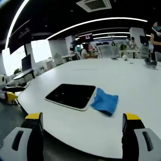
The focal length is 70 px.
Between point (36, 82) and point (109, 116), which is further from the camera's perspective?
point (36, 82)

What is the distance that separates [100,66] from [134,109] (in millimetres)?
573

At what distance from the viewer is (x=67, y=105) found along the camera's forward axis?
0.848ft

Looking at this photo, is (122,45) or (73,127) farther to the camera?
(122,45)

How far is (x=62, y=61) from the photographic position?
3.819 metres

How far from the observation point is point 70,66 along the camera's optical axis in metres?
0.929

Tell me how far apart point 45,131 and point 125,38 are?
21.483 ft

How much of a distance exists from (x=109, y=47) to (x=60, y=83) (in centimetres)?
164.5

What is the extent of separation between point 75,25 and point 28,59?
4472mm

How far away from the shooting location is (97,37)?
5266 millimetres

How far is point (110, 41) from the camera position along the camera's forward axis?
4967mm

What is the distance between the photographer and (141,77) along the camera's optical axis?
338 mm

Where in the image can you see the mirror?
(71,95)

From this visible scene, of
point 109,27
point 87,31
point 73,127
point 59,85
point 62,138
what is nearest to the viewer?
point 62,138

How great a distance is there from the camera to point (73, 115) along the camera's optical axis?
0.714 feet

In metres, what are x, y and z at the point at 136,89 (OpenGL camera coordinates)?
(0.259, -0.040, -0.253)

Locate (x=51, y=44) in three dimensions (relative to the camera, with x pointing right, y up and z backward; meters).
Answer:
(-2.485, 3.070, -5.243)

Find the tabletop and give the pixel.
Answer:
[143,87]

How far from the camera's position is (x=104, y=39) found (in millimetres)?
5079

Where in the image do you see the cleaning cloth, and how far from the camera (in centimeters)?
(105, 103), 22.0 centimeters
